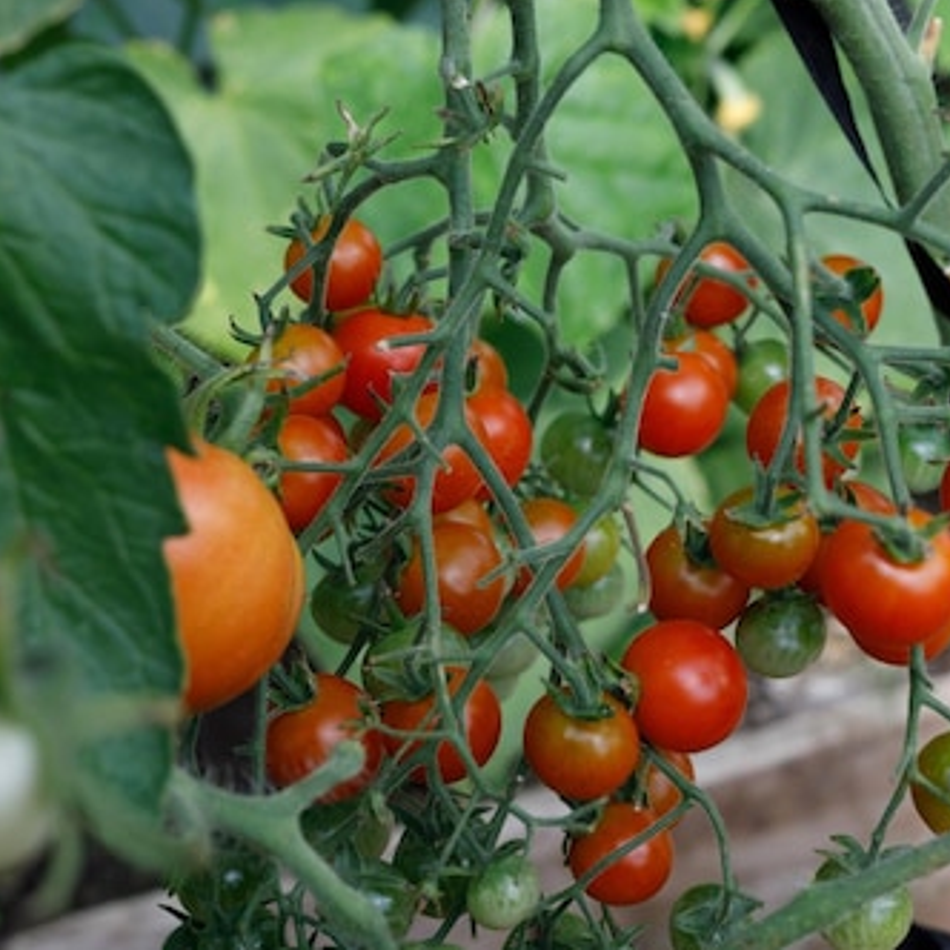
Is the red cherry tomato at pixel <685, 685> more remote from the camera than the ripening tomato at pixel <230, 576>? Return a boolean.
true

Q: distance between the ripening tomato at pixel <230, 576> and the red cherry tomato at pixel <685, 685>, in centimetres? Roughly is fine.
approximately 14 centimetres

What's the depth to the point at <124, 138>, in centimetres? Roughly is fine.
approximately 57 centimetres

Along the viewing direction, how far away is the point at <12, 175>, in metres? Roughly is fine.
approximately 0.57 metres

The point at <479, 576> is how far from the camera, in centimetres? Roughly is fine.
approximately 69 centimetres

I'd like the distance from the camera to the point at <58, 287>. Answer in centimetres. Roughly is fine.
approximately 57 centimetres

